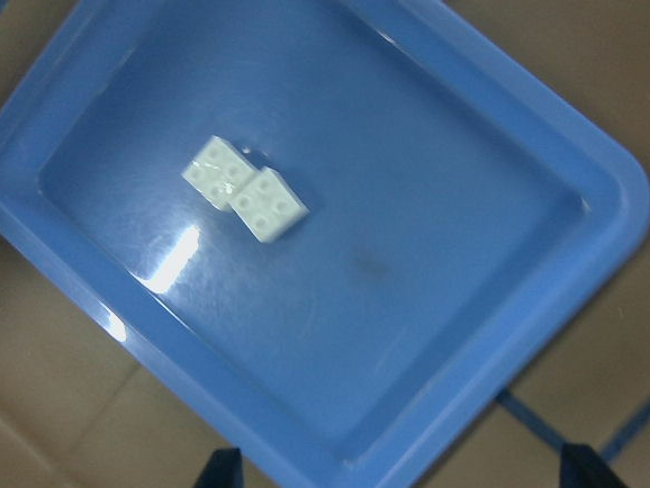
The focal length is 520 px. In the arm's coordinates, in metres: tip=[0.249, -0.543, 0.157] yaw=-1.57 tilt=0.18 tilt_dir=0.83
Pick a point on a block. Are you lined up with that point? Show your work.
Block: at (265, 205)
Where the gripper would land: (416, 366)
Error right in the picture ≈ -0.086 m
Error up in the picture ≈ 0.099 m
Picture right, in the arm's axes = (cos(yaw), sin(yaw)) = (cos(-1.57), sin(-1.57)) = (0.001, -1.000)
Picture up, in the arm's axes = (-sin(yaw), cos(yaw)) = (1.000, 0.001)
Move = error right × picture right + error up × picture up = -0.086 × (0.001, -1.000) + 0.099 × (1.000, 0.001) = (0.099, 0.086) m
Goal = tip + move = (0.249, -0.543) + (0.099, 0.086) = (0.348, -0.457) m
Length of the move = √(0.099² + 0.086²) = 0.131 m
Lined up (within 0.02 m)? 0.131 ≥ 0.02, so no
